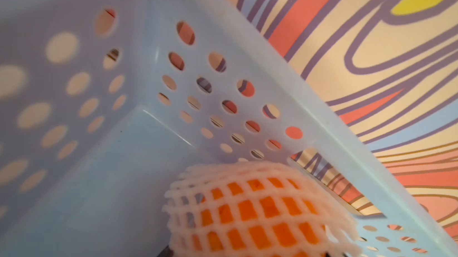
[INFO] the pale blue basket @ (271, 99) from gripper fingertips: 0.072m
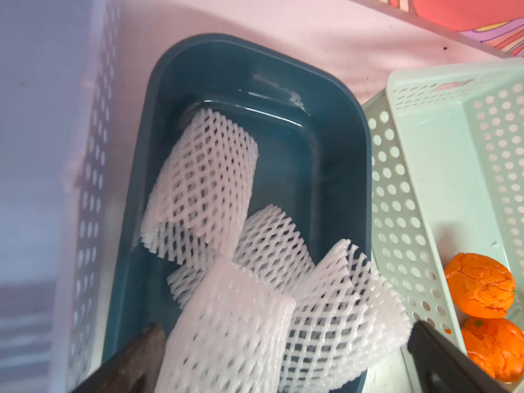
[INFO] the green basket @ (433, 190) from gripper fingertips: 0.304m
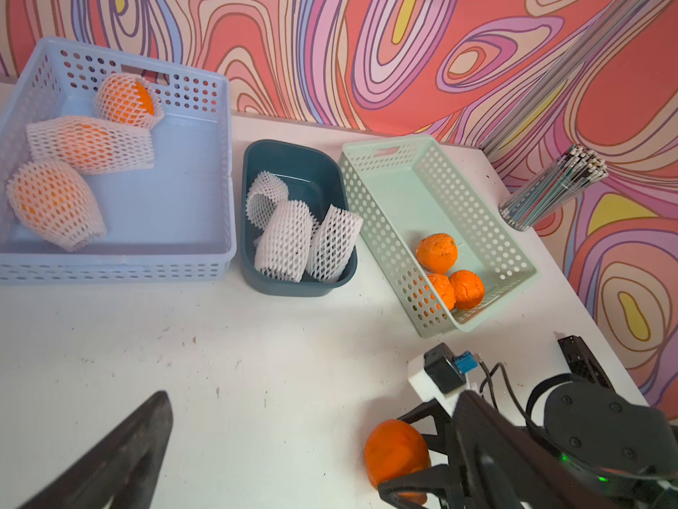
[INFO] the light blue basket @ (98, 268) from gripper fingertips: 0.320m
